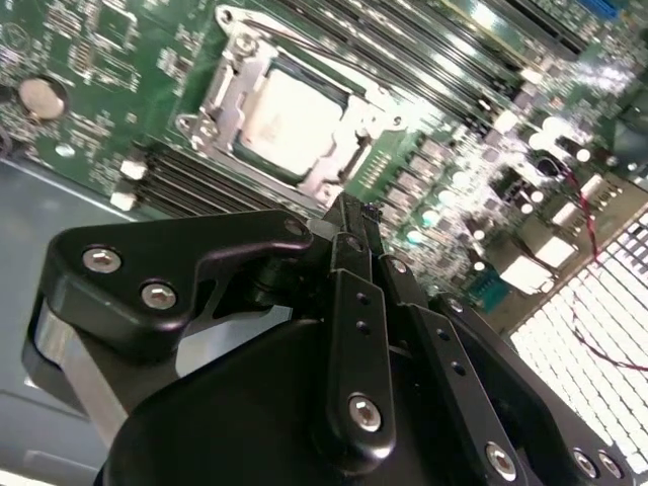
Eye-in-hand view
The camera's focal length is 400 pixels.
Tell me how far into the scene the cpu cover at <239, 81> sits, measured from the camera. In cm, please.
19.0
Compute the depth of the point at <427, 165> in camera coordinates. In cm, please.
20.9
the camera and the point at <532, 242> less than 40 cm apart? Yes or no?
Yes.
